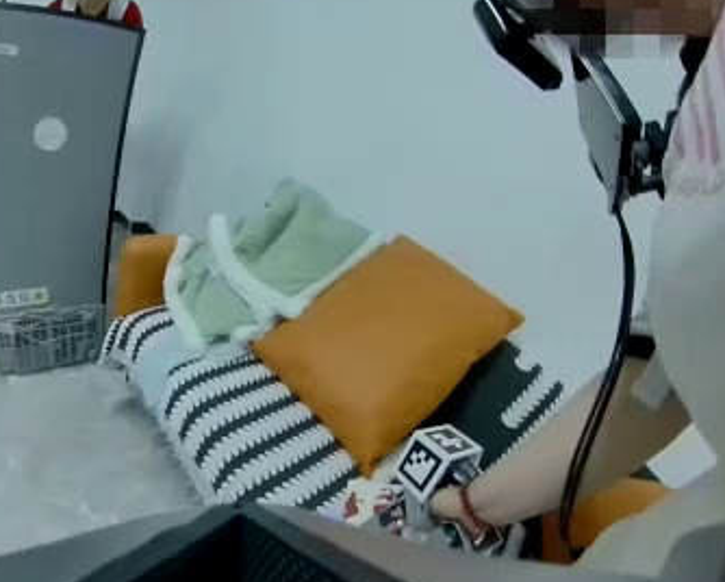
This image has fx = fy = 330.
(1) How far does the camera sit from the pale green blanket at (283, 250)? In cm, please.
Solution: 75 centimetres
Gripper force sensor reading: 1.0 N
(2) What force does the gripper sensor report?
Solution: 1.0 N
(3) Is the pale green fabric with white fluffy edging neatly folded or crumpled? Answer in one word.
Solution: crumpled
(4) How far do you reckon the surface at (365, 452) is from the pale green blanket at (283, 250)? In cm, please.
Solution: 47 centimetres
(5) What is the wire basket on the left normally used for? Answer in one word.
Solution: storage
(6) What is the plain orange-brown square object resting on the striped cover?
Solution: a cushion
